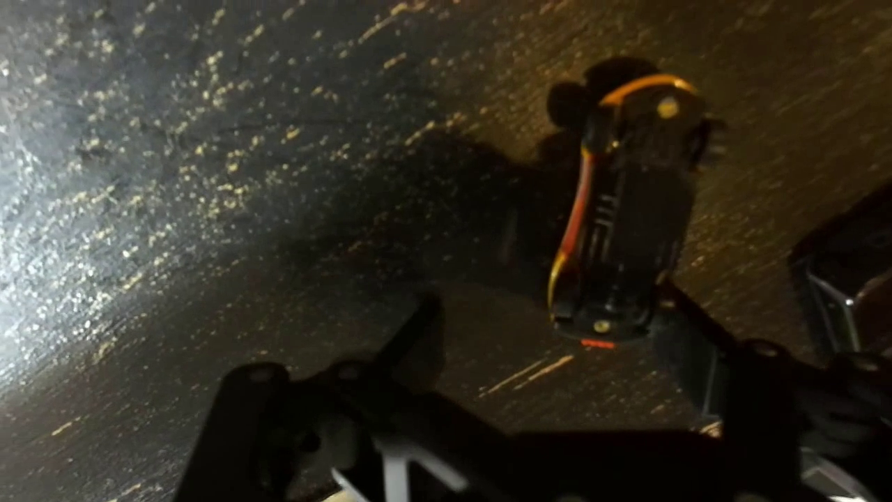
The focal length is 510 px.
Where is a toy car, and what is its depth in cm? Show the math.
Pixel: (628, 216)
Opposite edges: (601, 340), (665, 74)
Size in pixels = √((665 - 601)² + (340 - 74)²) = 274 px
Actual size ≈ 7.2 cm
Distance = focal length × actual size / size in pixels = 510 × 7.2 / 274 = 13.4 cm
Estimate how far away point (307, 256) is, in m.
0.140
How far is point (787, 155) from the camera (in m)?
0.146
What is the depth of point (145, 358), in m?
0.149
